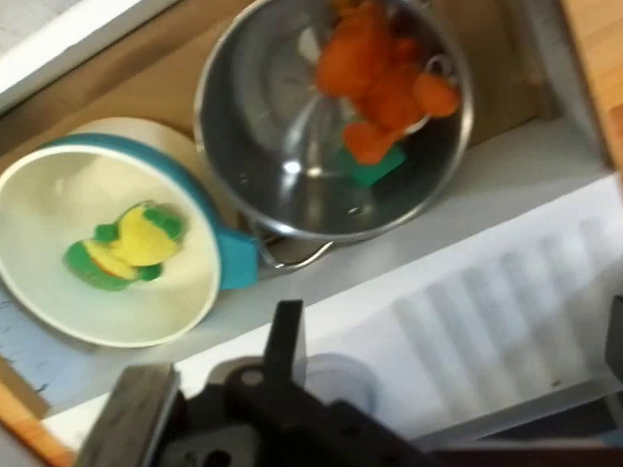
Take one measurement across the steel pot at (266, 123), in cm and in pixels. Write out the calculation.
Actual span: about 13.0 cm
Edges: (218, 182), (452, 35)
Span in pixels = sqrt((452 - 218)^2 + (182 - 35)^2) = 276 px
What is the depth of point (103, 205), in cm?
34.6
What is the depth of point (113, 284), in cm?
35.3
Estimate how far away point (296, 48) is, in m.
0.29
